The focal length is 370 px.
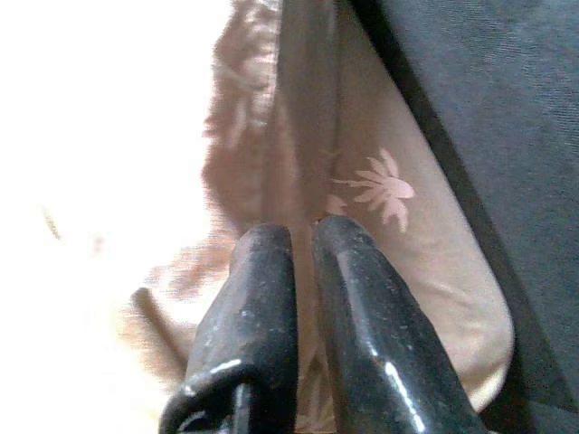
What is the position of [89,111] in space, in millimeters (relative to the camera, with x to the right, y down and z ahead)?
(-90, -47, 164)

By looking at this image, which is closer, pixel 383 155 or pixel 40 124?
pixel 40 124

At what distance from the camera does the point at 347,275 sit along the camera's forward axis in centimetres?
6.7

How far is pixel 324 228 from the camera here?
86mm

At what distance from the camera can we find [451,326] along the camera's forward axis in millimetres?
262

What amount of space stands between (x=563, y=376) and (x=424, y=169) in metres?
0.172

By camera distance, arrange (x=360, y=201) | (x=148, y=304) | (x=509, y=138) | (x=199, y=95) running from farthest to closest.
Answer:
(x=360, y=201)
(x=509, y=138)
(x=199, y=95)
(x=148, y=304)

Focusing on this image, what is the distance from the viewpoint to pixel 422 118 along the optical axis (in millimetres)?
298

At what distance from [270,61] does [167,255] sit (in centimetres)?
11.9

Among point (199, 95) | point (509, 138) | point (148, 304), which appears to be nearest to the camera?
point (148, 304)

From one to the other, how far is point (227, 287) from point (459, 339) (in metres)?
0.247

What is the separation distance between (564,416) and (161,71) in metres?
0.335

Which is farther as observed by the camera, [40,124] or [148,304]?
[40,124]

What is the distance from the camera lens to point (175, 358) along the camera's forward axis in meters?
0.118

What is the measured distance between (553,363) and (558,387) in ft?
0.064

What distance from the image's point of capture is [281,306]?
0.197 ft

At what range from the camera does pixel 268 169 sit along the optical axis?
180 millimetres

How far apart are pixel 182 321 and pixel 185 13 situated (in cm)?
14.7

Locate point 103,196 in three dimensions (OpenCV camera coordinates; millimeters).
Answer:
(-74, -7, 145)

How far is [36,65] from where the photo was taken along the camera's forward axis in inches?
7.11

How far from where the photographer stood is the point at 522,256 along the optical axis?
236 millimetres

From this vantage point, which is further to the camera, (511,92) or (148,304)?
(511,92)

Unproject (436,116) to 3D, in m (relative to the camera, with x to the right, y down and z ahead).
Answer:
(0.116, -0.076, 0.278)
